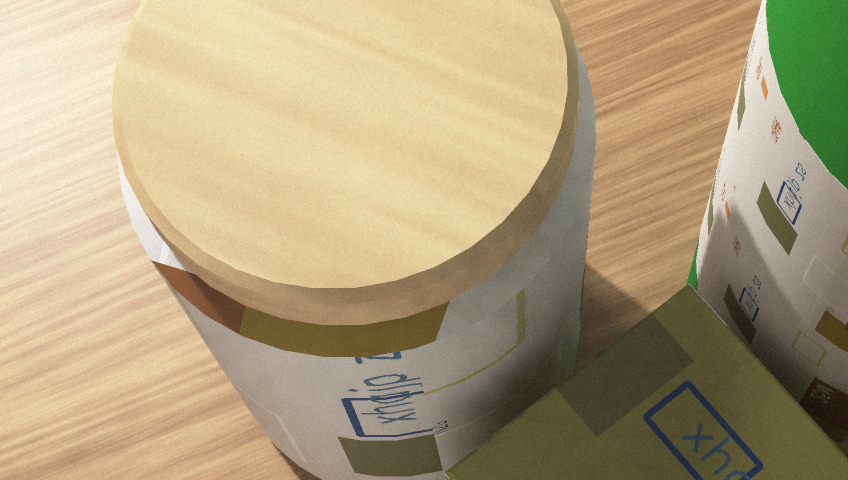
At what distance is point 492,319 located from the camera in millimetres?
270

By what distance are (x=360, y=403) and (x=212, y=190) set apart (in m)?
0.06

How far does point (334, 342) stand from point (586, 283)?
0.472ft

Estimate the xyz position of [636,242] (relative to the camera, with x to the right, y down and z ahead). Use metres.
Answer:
(0.056, 0.001, 0.400)

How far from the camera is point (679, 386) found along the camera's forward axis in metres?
0.30

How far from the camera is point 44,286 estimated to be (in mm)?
406

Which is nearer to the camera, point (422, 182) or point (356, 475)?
point (422, 182)

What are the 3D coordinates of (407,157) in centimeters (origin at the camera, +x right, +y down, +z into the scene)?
(-0.3, -1.4, 25.7)

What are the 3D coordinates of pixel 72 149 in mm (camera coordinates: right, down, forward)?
(-97, -25, 421)

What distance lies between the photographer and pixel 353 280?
249 mm

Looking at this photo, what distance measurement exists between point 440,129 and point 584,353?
0.14 metres

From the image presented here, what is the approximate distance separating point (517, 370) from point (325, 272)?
0.07 metres

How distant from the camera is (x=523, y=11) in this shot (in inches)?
10.46

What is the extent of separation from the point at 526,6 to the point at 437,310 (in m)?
0.06

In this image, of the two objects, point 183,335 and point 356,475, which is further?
point 183,335

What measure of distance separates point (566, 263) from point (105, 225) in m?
0.17

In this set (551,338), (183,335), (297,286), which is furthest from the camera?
(183,335)

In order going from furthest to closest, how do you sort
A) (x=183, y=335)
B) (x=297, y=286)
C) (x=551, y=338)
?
(x=183, y=335)
(x=551, y=338)
(x=297, y=286)

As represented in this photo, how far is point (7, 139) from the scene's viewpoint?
0.42m

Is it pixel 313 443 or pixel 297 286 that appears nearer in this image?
pixel 297 286

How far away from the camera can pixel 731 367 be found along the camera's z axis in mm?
299

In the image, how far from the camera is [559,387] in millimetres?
300

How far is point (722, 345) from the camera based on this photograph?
11.84 inches
